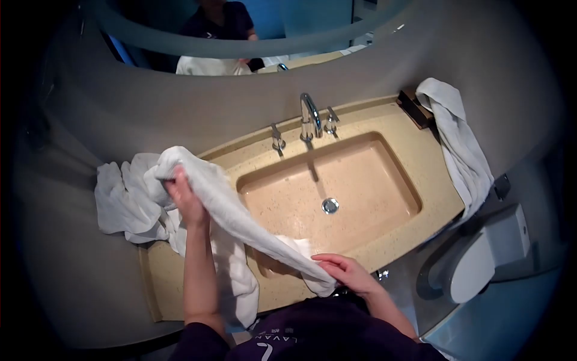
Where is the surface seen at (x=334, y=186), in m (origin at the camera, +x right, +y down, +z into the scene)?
(0.152, 0.020, 0.688)

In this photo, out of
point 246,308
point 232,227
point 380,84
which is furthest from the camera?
point 380,84

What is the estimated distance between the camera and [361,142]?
2.404 feet

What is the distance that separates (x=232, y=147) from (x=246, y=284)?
0.464 m

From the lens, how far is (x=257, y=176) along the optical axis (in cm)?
71.8

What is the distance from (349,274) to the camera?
303mm

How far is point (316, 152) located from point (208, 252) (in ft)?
1.836

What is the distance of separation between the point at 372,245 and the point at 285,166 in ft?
1.416

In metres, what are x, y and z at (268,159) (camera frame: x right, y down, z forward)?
(-0.091, -0.075, 0.631)

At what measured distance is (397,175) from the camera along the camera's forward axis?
0.671 metres

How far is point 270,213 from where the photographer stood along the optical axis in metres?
0.662

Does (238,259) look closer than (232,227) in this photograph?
No

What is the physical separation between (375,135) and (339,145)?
166 mm

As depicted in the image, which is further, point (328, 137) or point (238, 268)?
point (328, 137)

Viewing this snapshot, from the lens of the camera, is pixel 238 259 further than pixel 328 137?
No

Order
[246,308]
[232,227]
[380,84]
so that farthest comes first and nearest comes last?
[380,84], [246,308], [232,227]

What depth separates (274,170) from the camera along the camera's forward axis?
0.721 metres

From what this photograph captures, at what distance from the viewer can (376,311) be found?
0.275 meters

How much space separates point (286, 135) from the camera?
659 millimetres

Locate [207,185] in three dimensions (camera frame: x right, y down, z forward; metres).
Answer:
(-0.130, 0.007, 0.256)

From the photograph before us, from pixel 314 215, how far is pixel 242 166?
1.002ft

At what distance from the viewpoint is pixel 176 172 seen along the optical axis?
241 millimetres

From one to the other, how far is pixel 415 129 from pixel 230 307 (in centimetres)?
92.1
